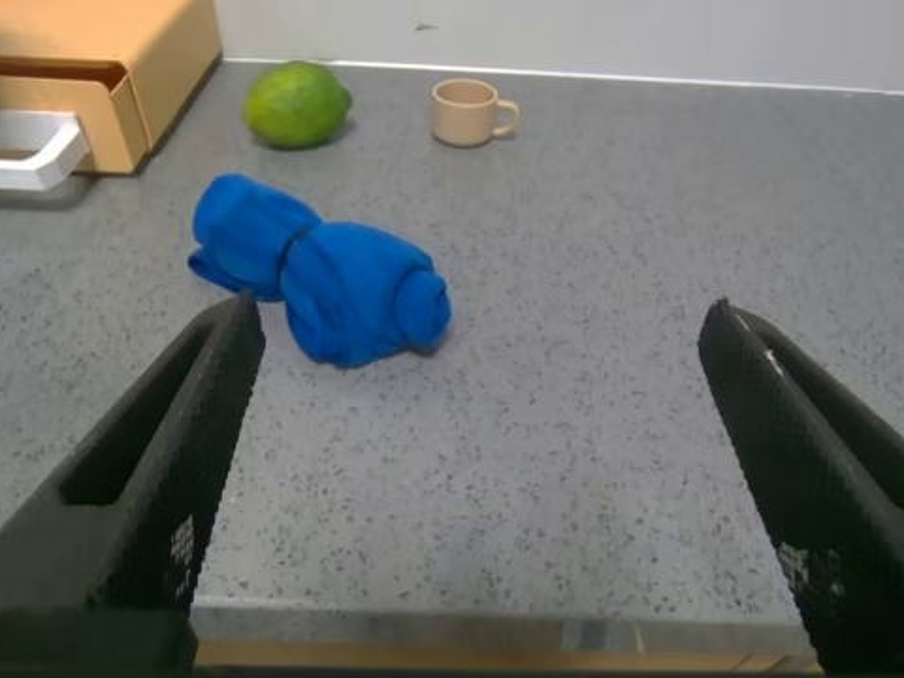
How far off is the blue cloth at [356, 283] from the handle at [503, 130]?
27.4 centimeters

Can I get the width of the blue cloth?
6.7 centimeters

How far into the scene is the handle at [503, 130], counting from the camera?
52.7 centimeters

